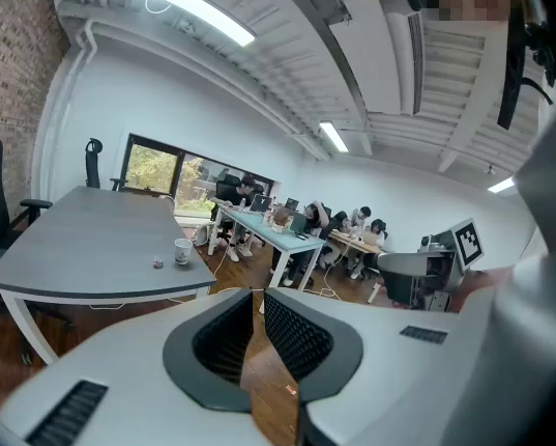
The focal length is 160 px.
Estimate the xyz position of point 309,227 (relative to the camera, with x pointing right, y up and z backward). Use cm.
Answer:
(39.7, -6.1, -200.5)

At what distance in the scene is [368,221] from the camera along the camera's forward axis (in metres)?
3.74

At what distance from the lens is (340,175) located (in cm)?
411.7

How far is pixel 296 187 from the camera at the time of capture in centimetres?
479.7

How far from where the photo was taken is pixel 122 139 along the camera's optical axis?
4.369 feet

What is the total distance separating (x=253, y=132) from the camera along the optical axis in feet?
9.57

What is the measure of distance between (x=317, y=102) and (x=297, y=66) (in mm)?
920

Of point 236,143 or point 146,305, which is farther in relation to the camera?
point 236,143

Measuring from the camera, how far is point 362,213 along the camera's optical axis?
10.051 feet

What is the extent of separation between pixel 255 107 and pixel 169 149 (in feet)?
5.15

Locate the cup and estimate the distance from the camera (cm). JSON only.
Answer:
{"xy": [182, 251], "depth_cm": 53.9}

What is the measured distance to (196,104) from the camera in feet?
6.13

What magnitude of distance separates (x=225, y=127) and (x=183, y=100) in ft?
2.83

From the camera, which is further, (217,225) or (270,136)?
(270,136)

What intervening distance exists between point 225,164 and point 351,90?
246.8 cm

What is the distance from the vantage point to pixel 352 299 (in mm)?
2258

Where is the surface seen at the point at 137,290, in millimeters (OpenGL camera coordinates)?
(-414, -216, -348)
